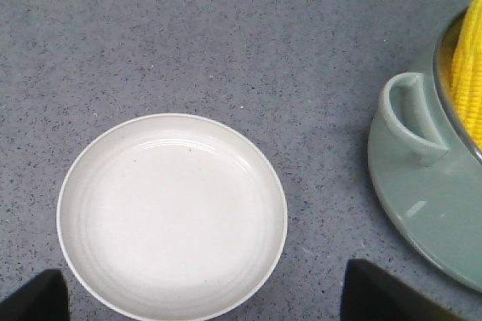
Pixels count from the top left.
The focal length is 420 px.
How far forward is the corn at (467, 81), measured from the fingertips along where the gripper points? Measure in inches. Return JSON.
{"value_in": 8.6}
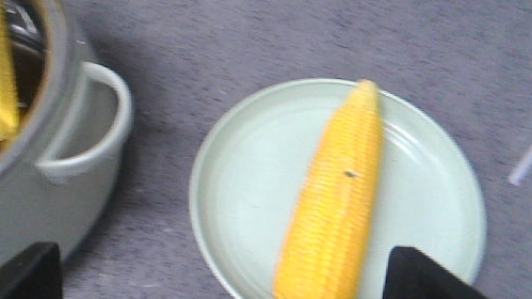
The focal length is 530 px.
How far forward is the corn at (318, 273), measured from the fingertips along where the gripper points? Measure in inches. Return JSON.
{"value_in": 6.6}
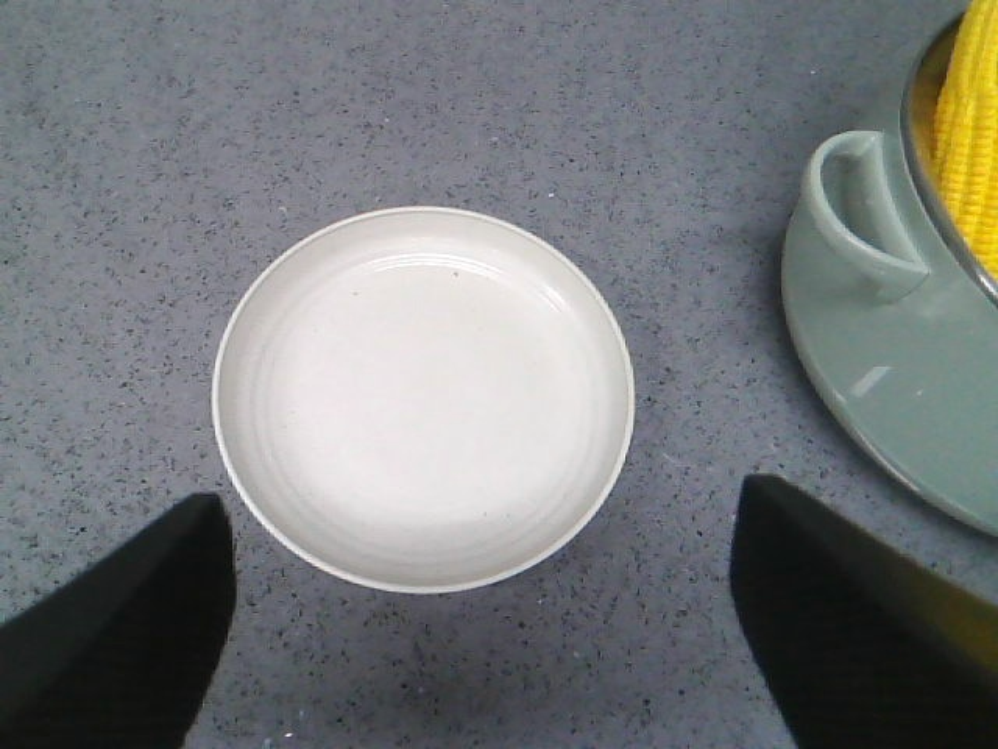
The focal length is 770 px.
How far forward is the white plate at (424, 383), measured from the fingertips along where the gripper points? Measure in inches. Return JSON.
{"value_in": 9.5}
